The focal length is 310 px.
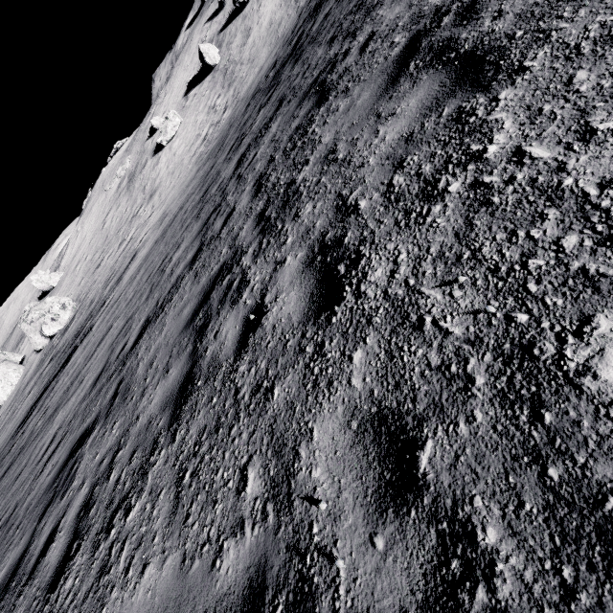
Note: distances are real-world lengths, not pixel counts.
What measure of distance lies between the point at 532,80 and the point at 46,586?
6321 millimetres

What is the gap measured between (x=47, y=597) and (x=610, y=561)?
4772 mm

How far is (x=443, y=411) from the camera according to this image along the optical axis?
4.35 ft

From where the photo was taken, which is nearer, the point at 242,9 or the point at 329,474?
the point at 329,474

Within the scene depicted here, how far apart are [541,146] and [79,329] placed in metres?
23.8

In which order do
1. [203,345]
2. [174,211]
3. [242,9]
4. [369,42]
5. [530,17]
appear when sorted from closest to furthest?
[530,17] < [203,345] < [369,42] < [174,211] < [242,9]

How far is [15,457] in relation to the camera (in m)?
11.0

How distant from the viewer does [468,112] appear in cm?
231

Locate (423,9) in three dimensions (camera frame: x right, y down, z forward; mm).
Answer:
(1640, -4158, 4285)

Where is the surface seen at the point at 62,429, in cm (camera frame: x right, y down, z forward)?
(-599, 303, 754)

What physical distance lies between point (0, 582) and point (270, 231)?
6.58 m

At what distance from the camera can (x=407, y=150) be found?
2.65m

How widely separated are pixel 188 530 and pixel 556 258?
272 centimetres

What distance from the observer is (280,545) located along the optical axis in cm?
156

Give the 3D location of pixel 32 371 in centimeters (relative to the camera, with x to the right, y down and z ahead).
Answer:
(-2201, 518, 2458)

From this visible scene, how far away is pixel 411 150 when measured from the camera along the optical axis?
103 inches

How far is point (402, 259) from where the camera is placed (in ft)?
6.56

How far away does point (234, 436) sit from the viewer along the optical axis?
7.61ft

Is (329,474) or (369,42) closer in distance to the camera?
(329,474)

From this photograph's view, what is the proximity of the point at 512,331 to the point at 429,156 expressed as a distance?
1.67 meters

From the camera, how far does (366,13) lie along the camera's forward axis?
272 inches

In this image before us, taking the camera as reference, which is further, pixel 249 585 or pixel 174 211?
pixel 174 211

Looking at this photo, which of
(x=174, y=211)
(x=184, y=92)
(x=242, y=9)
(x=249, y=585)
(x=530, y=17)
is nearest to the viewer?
(x=249, y=585)
